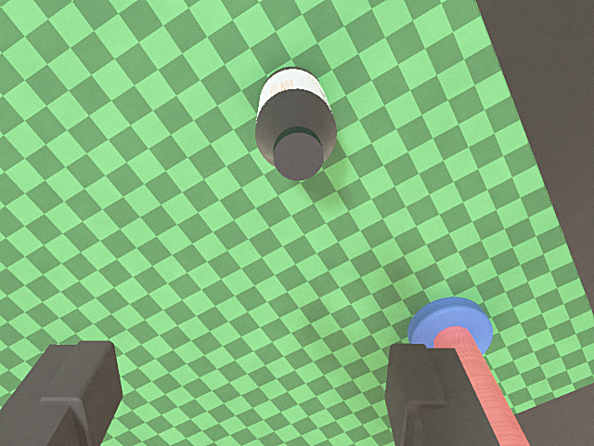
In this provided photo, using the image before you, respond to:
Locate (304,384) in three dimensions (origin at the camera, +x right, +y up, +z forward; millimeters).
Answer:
(9, -193, 572)

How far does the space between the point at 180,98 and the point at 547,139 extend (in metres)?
1.206

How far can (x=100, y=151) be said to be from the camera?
432 mm

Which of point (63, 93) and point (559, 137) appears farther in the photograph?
point (559, 137)

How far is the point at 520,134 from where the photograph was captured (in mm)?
438

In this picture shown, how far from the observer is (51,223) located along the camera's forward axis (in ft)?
1.520

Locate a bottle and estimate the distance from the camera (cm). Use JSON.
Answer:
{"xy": [294, 124], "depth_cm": 29.4}

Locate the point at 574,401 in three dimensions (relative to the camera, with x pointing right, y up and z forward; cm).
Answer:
(103.9, -67.0, 179.4)

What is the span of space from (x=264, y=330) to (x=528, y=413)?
1.685 meters

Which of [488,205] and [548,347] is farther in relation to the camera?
[548,347]

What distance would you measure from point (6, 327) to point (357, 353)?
1.273 feet

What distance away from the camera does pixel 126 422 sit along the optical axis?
0.592m

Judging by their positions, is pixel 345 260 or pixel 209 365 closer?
pixel 345 260

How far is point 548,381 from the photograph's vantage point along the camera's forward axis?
58.3 centimetres

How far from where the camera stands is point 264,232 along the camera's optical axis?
0.476 meters

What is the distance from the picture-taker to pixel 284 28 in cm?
39.0

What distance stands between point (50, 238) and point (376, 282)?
0.332m

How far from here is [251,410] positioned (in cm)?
58.9
